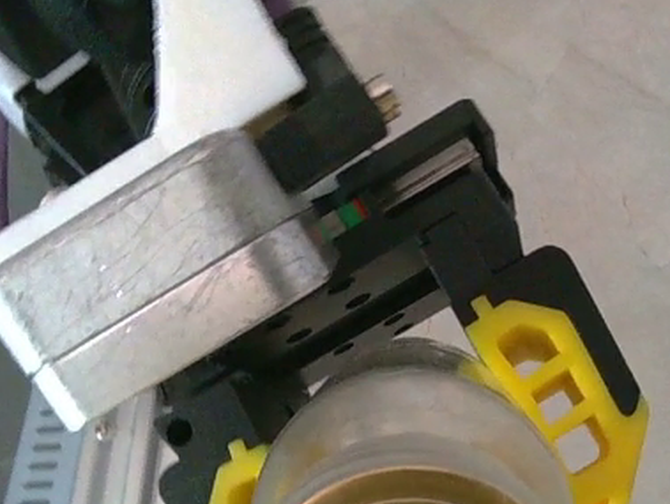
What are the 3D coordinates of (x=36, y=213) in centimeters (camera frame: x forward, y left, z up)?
(9.7, 4.0, 0.5)

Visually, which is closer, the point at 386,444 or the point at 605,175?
the point at 386,444

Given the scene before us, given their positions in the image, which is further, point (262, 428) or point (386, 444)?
point (262, 428)

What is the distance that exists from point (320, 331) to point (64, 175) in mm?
224

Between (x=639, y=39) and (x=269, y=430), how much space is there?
0.465 m

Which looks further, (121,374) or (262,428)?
(262,428)

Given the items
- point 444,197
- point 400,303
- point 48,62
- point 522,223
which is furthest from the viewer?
point 522,223

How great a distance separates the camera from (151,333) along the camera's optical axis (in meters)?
0.087

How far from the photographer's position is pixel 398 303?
0.573 feet

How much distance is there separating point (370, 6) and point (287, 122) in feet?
1.678

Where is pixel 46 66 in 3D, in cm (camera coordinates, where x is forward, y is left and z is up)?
(22.6, 9.0, 5.7)

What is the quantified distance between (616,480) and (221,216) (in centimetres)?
10.2

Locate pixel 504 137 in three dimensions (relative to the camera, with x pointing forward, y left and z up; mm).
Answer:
(475, -116, 78)

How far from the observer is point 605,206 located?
0.430 metres

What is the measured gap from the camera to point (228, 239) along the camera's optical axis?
3.35 inches

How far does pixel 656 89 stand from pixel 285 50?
45.2 cm

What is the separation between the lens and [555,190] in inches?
17.46

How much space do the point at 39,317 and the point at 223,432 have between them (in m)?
0.067

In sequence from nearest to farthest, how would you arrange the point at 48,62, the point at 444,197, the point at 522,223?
the point at 444,197 → the point at 48,62 → the point at 522,223

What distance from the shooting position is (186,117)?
0.093 meters

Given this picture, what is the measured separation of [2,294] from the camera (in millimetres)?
87

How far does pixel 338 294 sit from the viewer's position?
151mm

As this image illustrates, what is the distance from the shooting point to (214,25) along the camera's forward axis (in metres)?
0.093
